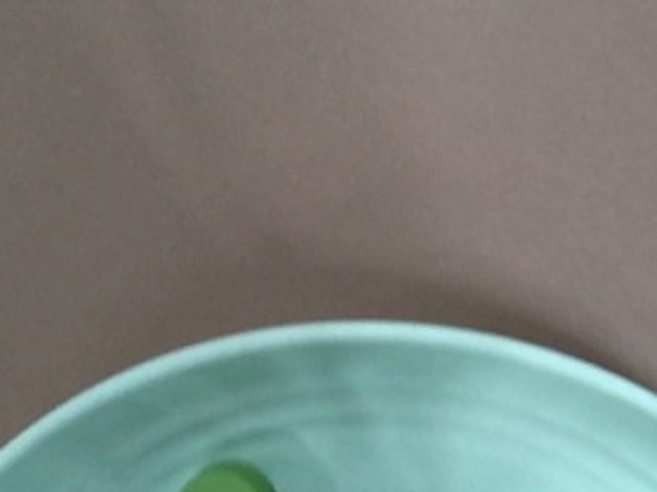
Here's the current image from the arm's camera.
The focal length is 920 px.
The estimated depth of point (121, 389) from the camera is 152 mm.
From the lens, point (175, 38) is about 178 mm away.
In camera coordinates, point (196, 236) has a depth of 178 mm.
